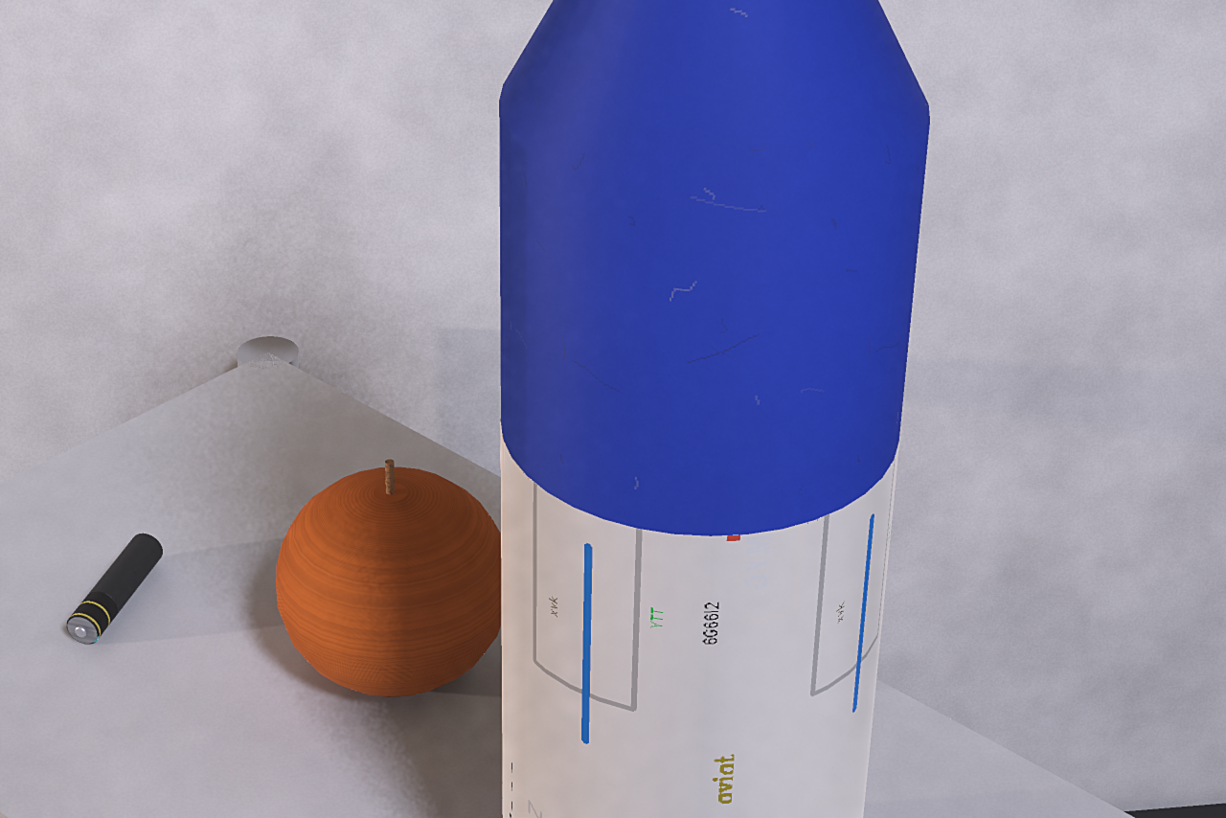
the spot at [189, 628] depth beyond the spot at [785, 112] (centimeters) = 26.4
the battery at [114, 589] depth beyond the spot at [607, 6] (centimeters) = 25.8
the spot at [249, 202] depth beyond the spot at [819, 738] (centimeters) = 31.2
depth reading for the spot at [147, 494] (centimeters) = 79.6
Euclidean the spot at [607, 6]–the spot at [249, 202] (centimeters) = 40.9
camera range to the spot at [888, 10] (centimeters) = 86.4
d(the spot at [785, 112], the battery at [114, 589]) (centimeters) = 33.8
